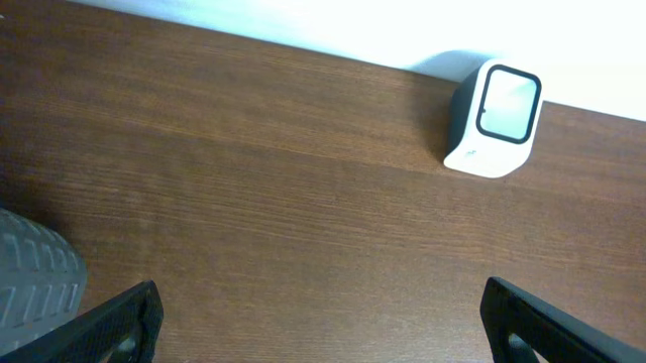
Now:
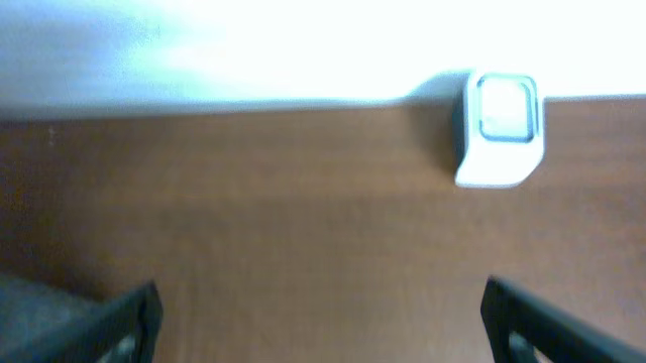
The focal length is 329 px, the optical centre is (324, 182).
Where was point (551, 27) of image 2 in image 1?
[575, 30]
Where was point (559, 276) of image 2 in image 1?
[512, 271]
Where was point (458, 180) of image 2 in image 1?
[445, 164]
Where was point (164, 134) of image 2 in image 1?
[141, 48]
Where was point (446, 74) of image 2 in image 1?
[459, 52]
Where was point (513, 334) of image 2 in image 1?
on the gripper
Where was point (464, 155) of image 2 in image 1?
[459, 142]
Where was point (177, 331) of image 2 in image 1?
[134, 267]
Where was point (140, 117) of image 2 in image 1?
[115, 21]
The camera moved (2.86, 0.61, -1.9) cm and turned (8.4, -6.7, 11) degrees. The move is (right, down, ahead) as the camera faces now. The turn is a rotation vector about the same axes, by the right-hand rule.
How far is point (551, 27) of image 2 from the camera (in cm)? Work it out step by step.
Same point in image 1: (575, 30)
Lens distortion: small
Corrected for the turn = (575, 30) rotated by (-8.4, 6.7, -11) degrees = (590, 25)
Shift in x = 590 − 551 = 39 px
Pixels from centre = 590 − 324 = 266 px
Depth = (focal length × move right − pixels from centre × move ahead) / shift = (329 × 2.86 − 266 × (-1.9)) / 39 = (940.94 − (-505.4)) / 39 = 1446.34 / 39 = 37.1 cm
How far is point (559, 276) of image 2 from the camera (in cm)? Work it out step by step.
Same point in image 1: (512, 271)
Lens distortion: small
Corrected for the turn = (512, 271) rotated by (-8.4, 6.7, -11) degrees = (598, 288)
Shift in x = 598 − 559 = 39 px
Pixels from centre = 598 − 324 = 274 px
Depth = (focal length × move right − pixels from centre × move ahead) / shift = (329 × 2.86 − 274 × (-1.9)) / 39 = (940.94 − (-520.6)) / 39 = 1461.54 / 39 = 37.5 cm
